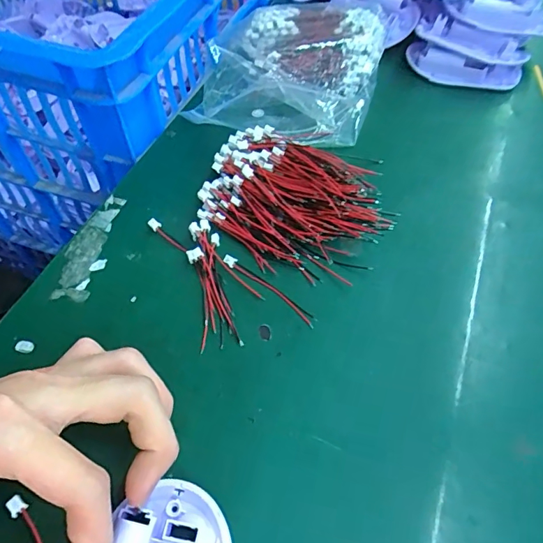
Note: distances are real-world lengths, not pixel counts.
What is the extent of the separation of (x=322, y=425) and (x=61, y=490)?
0.119 m

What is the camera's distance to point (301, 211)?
0.288 m

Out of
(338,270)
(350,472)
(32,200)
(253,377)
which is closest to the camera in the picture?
(350,472)

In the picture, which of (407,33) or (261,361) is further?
(407,33)

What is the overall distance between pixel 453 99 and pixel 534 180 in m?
0.103

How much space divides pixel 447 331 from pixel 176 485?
16.3 centimetres

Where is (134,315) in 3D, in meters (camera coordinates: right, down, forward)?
(-0.081, 0.026, 0.262)

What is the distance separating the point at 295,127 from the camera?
1.048 ft

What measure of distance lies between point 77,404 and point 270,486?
97 millimetres

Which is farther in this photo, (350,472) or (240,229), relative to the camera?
(240,229)

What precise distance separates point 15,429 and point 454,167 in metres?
0.307

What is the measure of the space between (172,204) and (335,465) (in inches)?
7.65

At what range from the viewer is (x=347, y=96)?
0.359 meters

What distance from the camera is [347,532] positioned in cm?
19.7

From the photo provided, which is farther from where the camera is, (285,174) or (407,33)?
(407,33)

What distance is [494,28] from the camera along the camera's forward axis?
366mm

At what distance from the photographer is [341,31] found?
1.225 feet

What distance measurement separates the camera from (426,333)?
0.827ft

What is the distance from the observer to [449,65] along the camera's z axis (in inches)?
14.72

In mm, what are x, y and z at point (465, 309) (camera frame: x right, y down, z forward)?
(112, 22, 257)

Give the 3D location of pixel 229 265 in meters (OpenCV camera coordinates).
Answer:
(-0.026, -0.004, 0.278)

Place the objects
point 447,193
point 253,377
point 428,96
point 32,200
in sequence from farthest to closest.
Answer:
1. point 32,200
2. point 428,96
3. point 447,193
4. point 253,377

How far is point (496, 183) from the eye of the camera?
0.311m
